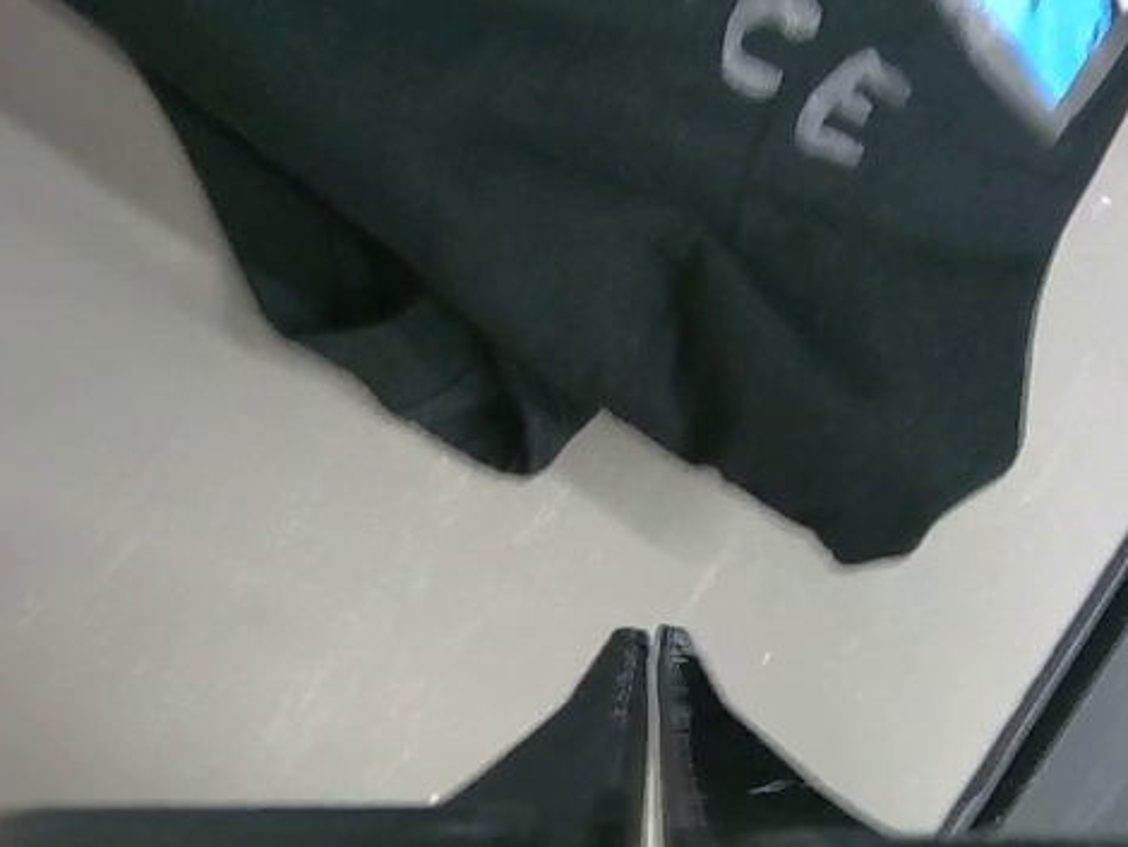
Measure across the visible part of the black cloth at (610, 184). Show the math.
Real size ≈ 21.5 cm
Edge pixels: (130, 57), (1034, 297)
Size in pixels = sqrt((1034 - 130)^2 + (297 - 57)^2) = 935 px
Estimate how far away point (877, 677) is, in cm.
35.2
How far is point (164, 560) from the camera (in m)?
0.218
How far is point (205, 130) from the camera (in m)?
0.192
